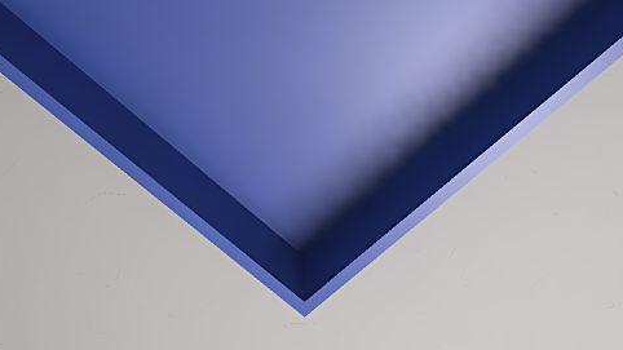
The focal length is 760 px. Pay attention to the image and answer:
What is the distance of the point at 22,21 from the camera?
0.419m

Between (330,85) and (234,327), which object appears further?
(234,327)

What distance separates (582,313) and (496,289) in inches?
2.41

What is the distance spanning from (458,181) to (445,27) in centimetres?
8.6

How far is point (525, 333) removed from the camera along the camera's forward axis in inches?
20.58

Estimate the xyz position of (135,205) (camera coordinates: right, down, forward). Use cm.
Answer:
(-11.1, 2.0, 47.6)

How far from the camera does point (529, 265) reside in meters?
0.498

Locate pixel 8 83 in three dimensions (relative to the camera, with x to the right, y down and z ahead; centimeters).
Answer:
(-17.7, -5.4, 43.9)

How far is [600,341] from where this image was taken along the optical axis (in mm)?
526

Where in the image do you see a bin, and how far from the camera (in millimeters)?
(312,70), 435 millimeters

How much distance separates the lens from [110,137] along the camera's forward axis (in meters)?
0.405

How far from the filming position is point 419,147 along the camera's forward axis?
0.457 meters

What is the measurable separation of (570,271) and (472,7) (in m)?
0.192

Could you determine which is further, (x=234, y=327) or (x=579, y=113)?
(x=234, y=327)

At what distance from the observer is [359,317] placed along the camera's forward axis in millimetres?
515

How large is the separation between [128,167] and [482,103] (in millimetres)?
204

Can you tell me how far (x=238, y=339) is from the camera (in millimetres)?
523
